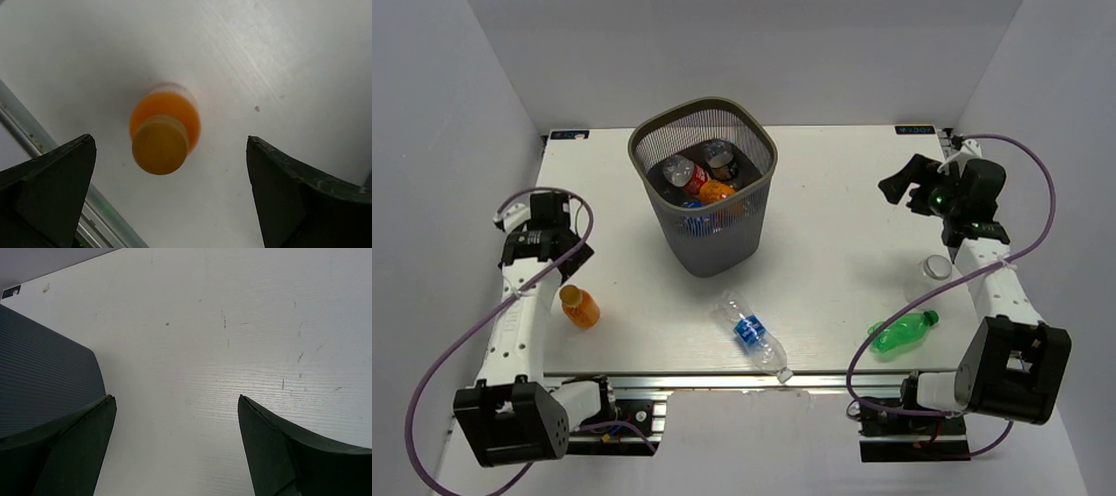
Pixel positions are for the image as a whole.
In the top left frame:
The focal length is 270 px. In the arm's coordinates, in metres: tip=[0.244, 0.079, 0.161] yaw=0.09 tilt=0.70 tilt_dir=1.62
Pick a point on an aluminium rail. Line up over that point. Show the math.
Aluminium rail: at (5, 109)
Going straight down, the gripper lands at: (170, 127)
Gap right in the image ≈ -0.190 m
Gap up in the image ≈ -0.010 m, after correcting for the viewing angle (in raw pixels, the point is above the landing spot)
Image right, in the arm's axes = (cos(yaw), sin(yaw)) = (cos(0.09), sin(0.09)) = (0.996, 0.090)
Image up, in the arm's axes = (-sin(yaw), cos(yaw)) = (-0.090, 0.996)
Move = gap right * image right + gap up * image up = -0.190 * (0.996, 0.090) + (-0.010) * (-0.090, 0.996) = (-0.188, -0.027) m
Target = tip + move = (0.244, 0.079) + (-0.188, -0.027) = (0.056, 0.052) m
Distance to move = sqrt((-0.188)^2 + (-0.027)^2) = 0.190 m
Lined up before the move (within 0.02 m)? 0.190 >= 0.02, so no
